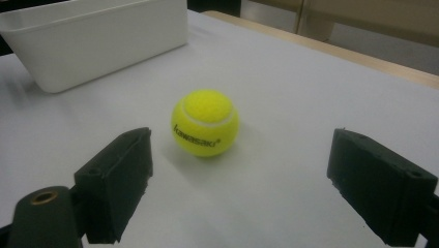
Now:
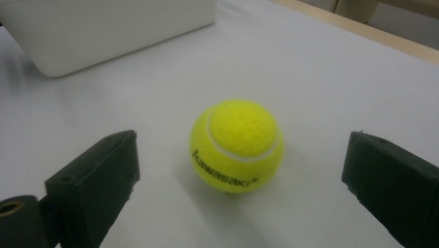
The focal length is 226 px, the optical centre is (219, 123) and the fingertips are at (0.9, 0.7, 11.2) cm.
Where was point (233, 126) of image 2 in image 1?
[199, 103]
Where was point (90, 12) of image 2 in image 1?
[87, 38]
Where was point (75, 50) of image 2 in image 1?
[72, 69]
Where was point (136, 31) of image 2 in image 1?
[124, 52]
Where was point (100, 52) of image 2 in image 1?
[94, 70]
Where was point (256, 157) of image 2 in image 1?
[217, 123]
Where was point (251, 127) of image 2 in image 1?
[212, 103]
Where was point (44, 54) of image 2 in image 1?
[46, 73]
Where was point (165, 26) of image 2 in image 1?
[147, 47]
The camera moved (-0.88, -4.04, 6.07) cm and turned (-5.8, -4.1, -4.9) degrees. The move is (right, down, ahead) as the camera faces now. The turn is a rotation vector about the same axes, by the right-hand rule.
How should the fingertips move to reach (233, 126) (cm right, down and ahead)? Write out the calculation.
In image 1: (199, 103)
Lens distortion: small
With the camera's turn undone = (199, 103) rotated by (5.8, 4.1, 4.9) degrees = (218, 79)
Shift in y = 79 - 126 = -47 px
Pixels from centre = 79 - 123 = -44 px
Depth = (focal length * move down - pixels from centre * move ahead) / shift = (226 * (-4.04) - (-44) * 6.07) / (-47) = (-913.04 - (-267.08)) / (-47) = -645.96 / (-47) = 13.7 cm
Right of the camera = (x - centre x) * depth / focal length = (233 - 219) * 13.7 / 226 = 0.8 cm
Down from the camera = (y - centre y) * depth / focal length = (126 - 123) * 13.7 / 226 = 0.2 cm
Offset = (right, down, depth) - fingertips = (0.8, 0.2, 13.7) - (0.9, 0.7, 11.2) = (-0.1, -0.5, 2.5) cm
Between the fingers? no
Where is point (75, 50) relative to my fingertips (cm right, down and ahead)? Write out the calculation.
In image 1: (72, 69)
Lens distortion: small
With the camera's turn undone = (72, 69) rotated by (5.8, 4.1, 4.9) degrees = (96, 35)
Shift in x = 96 - 75 = 21 px
Pixels from centre = 96 - 219 = -123 px
Depth = (focal length * move right - pixels from centre * move ahead) / shift = (226 * (-0.88) - (-123) * 6.07) / 21 = (-198.88 - (-746.61)) / 21 = 547.73 / 21 = 26.1 cm
Right of the camera ~ -16.8 cm
Down from the camera ~ -8.6 cm
Offset = (right, down, depth) - fingertips = (-16.8, -8.6, 26.1) - (0.9, 0.7, 11.2) = (-17.7, -9.3, 14.9) cm
Between the fingers? no
